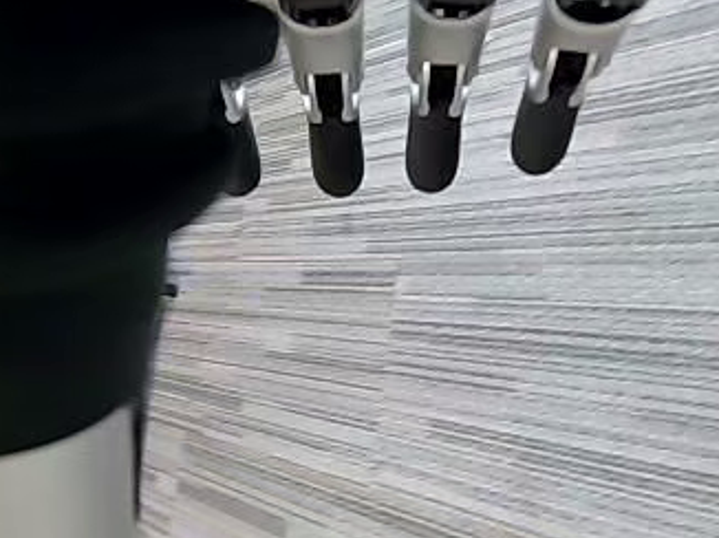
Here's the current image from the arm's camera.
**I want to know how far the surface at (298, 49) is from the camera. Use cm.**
Roughly 14.3 centimeters from the viewpoint.

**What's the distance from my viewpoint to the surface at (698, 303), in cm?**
Roughly 61.4 centimeters.

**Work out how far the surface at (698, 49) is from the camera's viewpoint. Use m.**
It's about 0.660 meters away.

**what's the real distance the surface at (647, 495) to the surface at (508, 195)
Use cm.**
Around 32.6 centimeters, point to point.

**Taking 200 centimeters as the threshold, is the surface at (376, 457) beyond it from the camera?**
No

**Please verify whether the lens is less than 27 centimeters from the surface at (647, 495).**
No

